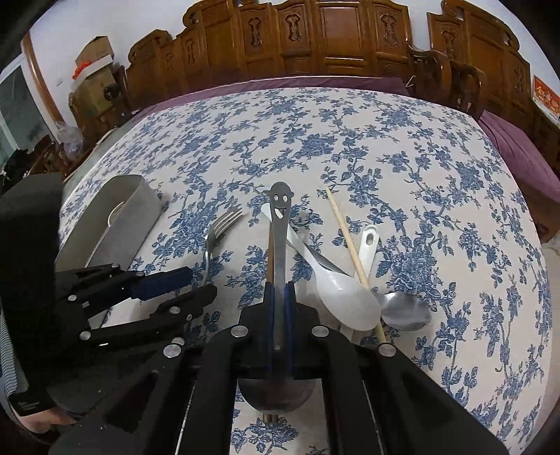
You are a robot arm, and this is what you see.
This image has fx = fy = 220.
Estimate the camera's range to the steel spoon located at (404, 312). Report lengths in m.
0.128 m
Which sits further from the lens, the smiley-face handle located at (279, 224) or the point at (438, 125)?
the point at (438, 125)
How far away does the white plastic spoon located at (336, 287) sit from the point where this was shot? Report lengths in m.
0.161 m
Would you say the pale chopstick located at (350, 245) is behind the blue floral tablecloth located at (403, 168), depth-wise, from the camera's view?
nope
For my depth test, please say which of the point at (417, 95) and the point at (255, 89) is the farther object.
the point at (255, 89)
